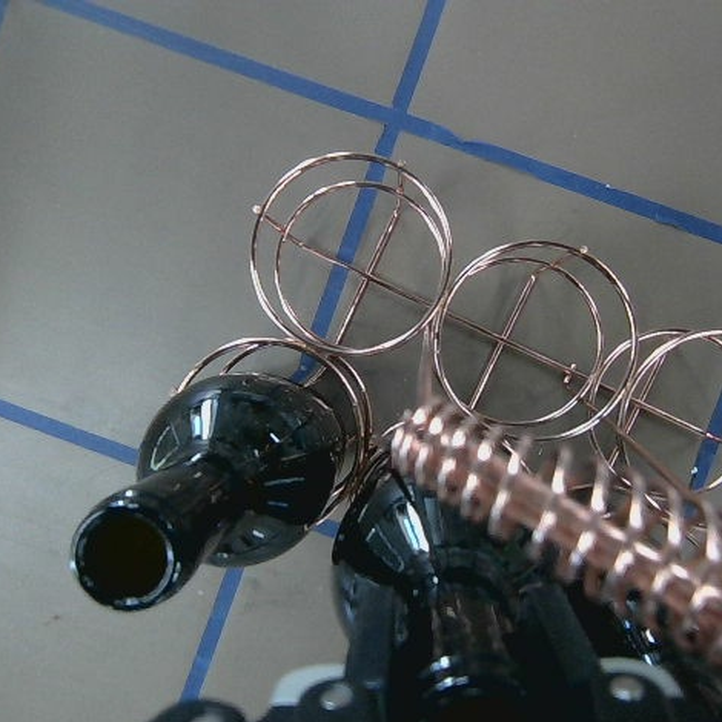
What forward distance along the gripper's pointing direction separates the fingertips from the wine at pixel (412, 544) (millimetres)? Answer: 37 millimetres
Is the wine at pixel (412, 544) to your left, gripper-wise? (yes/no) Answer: yes
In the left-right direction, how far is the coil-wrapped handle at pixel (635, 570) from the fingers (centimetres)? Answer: right by 4.0 centimetres
